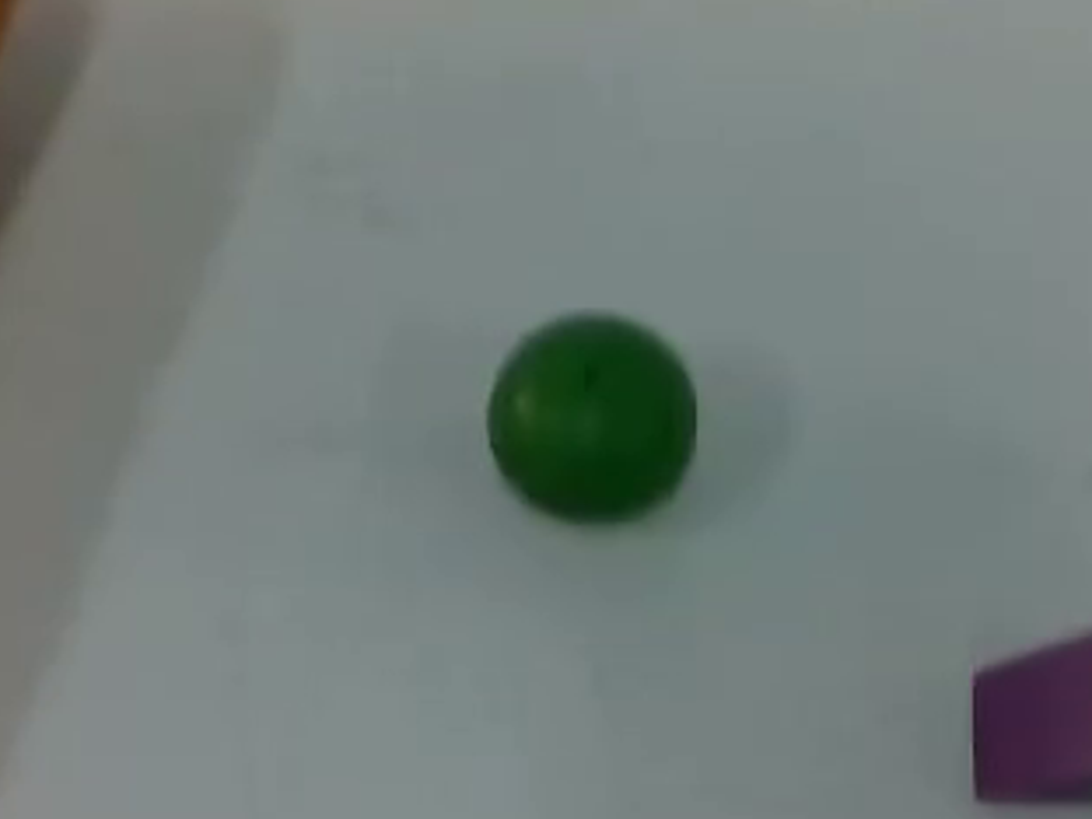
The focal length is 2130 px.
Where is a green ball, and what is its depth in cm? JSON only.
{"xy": [593, 411], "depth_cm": 43.7}
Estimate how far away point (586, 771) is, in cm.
44.0
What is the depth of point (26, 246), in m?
0.501
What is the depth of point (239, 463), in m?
0.474
